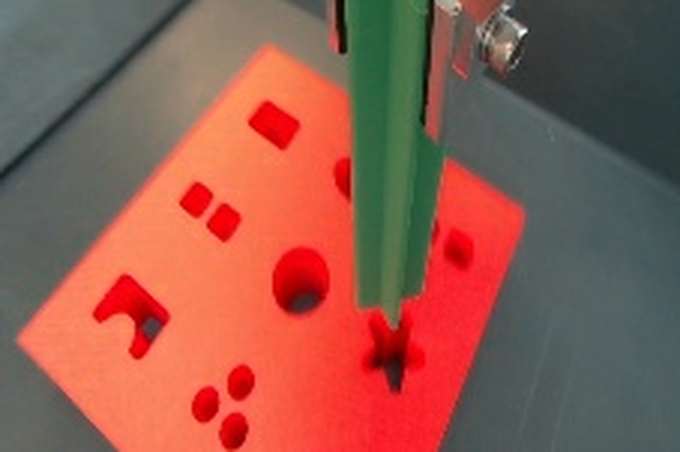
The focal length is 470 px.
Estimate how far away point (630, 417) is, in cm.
31.2
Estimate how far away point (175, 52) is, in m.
0.442
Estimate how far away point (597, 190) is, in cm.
39.8
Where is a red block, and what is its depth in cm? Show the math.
Location: (235, 375)
Edges: (141, 192), (438, 439)
Size in the image = √((438 − 141)² + (439 − 192)²) = 386 px
True size ≈ 22.3 cm
Distance from the camera = focal length × true size / size in the image = 470 × 22.3 / 386 = 27.2 cm
